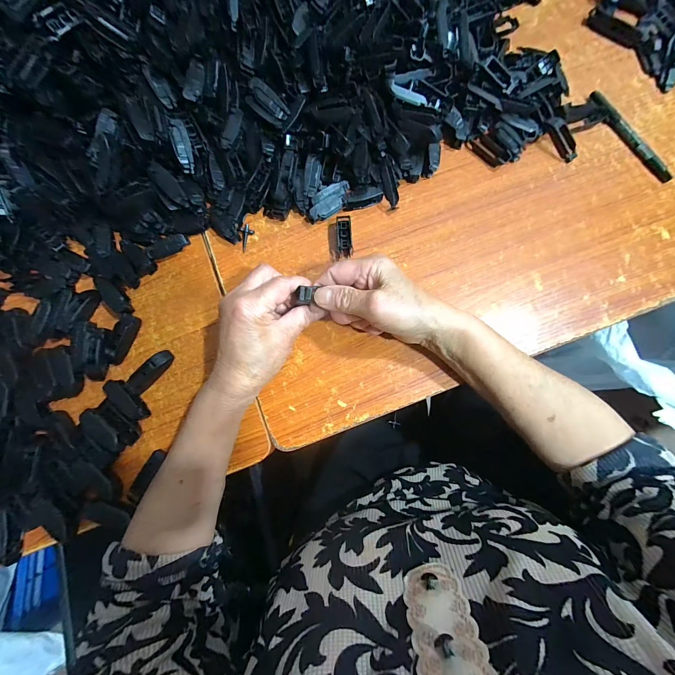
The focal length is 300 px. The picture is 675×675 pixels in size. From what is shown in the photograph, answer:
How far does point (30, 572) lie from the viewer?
0.588 meters

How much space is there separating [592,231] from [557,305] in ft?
0.324

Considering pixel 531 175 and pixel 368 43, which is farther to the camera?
pixel 531 175

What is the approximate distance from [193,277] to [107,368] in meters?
0.137

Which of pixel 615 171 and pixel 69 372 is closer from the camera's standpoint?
pixel 69 372

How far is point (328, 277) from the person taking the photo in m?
0.281

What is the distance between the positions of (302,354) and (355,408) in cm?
8.0

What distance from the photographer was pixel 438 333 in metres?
0.258

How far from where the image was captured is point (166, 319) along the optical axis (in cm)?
34.0

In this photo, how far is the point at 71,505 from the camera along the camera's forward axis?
297 millimetres

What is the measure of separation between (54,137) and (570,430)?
22.76 inches

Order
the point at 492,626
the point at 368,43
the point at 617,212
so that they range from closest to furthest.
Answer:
the point at 492,626
the point at 368,43
the point at 617,212

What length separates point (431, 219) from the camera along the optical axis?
1.146 ft

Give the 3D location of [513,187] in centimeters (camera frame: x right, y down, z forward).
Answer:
(20.9, -17.8, 35.3)

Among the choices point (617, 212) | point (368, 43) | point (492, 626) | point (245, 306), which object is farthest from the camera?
point (617, 212)

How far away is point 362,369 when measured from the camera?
12.54 inches

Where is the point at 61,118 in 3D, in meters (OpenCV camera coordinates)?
(-0.283, -0.224, 0.304)

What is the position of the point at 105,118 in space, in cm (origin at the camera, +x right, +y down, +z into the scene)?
(-23.3, -22.0, 29.8)

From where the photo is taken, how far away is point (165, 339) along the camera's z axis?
0.336m

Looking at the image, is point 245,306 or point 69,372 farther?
point 69,372

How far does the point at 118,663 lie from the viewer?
20.1 centimetres

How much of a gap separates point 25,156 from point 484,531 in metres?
0.570

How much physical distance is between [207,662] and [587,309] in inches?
18.63
